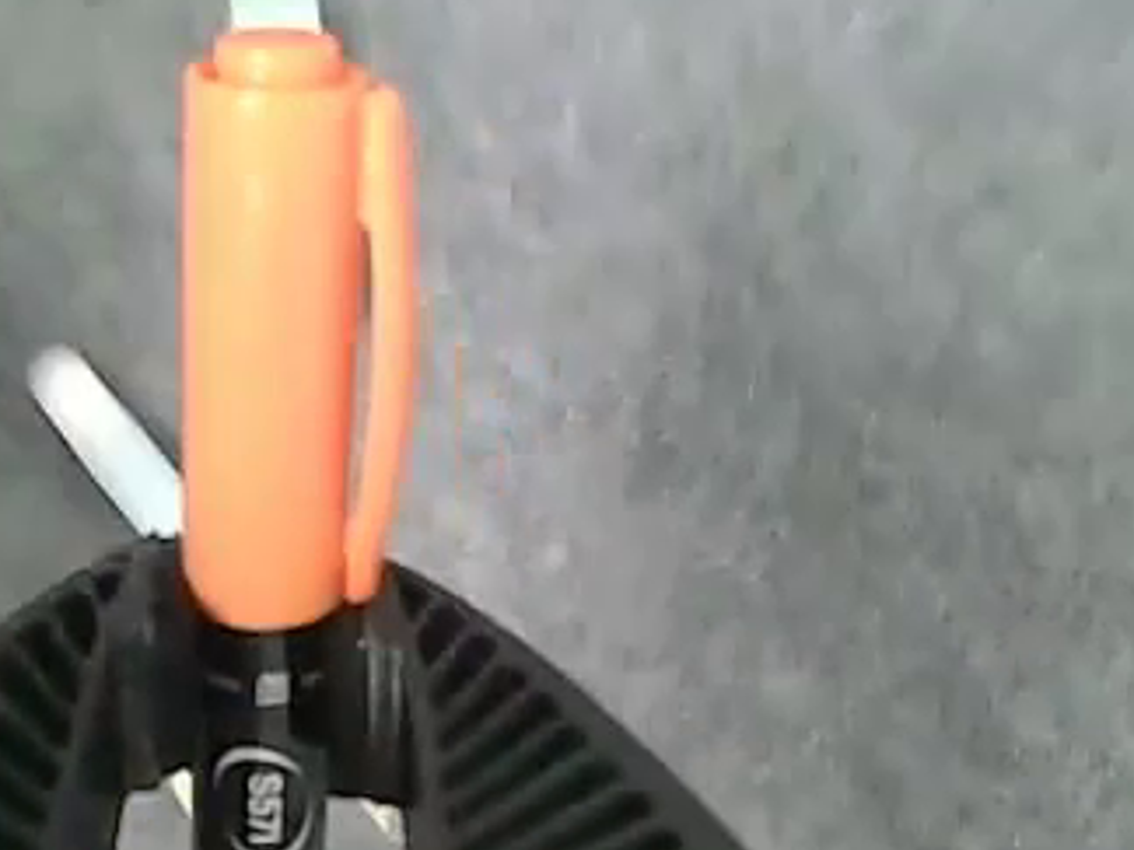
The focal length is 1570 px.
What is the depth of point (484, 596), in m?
0.306
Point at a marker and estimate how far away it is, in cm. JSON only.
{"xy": [292, 148], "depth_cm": 10.8}
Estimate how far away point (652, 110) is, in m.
0.314
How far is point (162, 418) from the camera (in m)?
0.294
